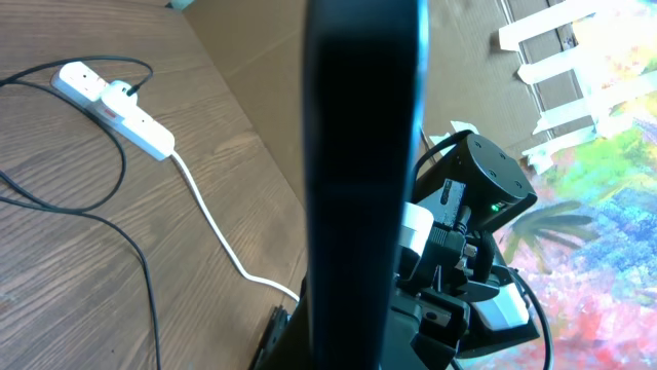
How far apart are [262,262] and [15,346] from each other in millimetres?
469

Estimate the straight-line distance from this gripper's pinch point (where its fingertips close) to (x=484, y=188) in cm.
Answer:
16.3

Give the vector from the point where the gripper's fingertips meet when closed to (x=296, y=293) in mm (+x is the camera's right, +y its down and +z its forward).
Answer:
(-85, 246, 770)

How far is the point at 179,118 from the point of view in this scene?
2.412 feet

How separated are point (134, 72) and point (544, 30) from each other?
95.2cm

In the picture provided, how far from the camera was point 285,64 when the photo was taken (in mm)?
936

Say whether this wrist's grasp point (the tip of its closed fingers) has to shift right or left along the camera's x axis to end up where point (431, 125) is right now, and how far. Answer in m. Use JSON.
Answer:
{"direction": "right", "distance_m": 0.291}

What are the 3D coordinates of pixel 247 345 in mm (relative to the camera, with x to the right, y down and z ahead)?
(-158, 310, 644)

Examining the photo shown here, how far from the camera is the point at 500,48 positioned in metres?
0.847

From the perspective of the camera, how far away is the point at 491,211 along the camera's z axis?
0.232 meters

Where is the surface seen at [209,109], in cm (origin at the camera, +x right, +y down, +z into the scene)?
(-30.7, -19.6, 85.6)

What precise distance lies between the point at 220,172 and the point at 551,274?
108.2 cm

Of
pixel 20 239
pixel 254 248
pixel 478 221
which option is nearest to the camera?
pixel 478 221

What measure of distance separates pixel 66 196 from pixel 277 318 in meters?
0.467

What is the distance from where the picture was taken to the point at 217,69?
0.969 m

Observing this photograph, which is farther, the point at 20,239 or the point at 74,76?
the point at 74,76

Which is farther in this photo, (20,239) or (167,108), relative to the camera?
(167,108)

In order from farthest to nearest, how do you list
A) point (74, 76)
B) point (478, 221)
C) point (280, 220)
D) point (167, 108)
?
point (280, 220) → point (167, 108) → point (74, 76) → point (478, 221)

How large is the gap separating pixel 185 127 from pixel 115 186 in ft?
0.810

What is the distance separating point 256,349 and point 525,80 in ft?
3.001

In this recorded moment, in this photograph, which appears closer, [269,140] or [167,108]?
[167,108]

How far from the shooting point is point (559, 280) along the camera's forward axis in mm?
1087

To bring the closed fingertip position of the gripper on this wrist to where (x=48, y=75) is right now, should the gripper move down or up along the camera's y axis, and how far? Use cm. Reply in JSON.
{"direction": "up", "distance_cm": 20.3}

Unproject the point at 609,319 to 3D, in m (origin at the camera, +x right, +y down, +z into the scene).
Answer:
(0.931, 0.443, 1.099)

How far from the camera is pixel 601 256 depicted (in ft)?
3.377

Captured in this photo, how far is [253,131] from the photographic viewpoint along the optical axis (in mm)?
1007

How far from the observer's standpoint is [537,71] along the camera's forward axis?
854 millimetres
